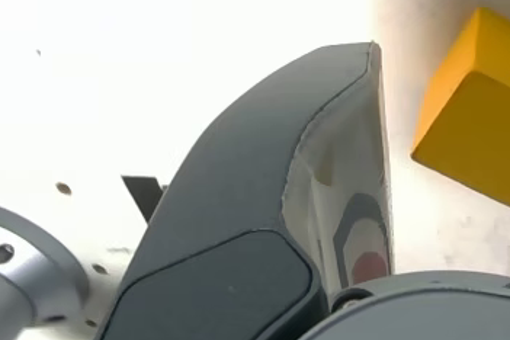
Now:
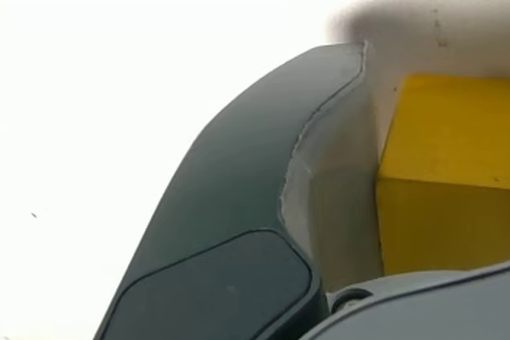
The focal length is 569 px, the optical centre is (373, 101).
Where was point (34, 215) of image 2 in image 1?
[40, 56]
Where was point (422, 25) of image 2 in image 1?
out of view
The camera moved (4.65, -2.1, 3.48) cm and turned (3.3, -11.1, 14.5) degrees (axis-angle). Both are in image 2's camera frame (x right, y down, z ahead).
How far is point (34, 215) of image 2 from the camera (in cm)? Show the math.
Match in image 1: (40, 56)
Lens distortion: small
With the camera's turn undone = (40, 56) rotated by (-3.3, 11.1, -14.5) degrees = (177, 155)
Parallax in x = 177 − 34 = 143 px
Pixels from centre = 177 − 373 = -196 px
Depth = (focal length × move right − pixels from centre × move ahead) ÷ parallax = (569 × 4.65 − (-196) × 3.48) ÷ 143 = (2645.85 − (-682.08)) ÷ 143 = 3327.93 ÷ 143 = 23.3 cm
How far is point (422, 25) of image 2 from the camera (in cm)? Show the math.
Match in image 1: out of view, so can't triangulate
Depth ≈ 14.1 cm
